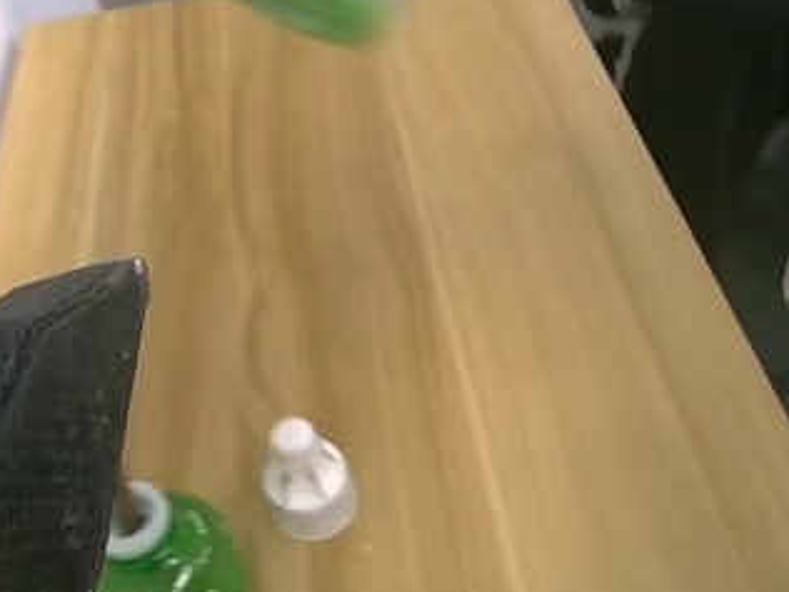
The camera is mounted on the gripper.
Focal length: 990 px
Along the viewing direction, how far away is the small white cap in centimeters? A rough figure will do. Answer in JSON. -> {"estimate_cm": 30}
Determine the physical width of the small white cap. Answer in centimeters. A rough figure will do. Answer in JSON. -> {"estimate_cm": 3}
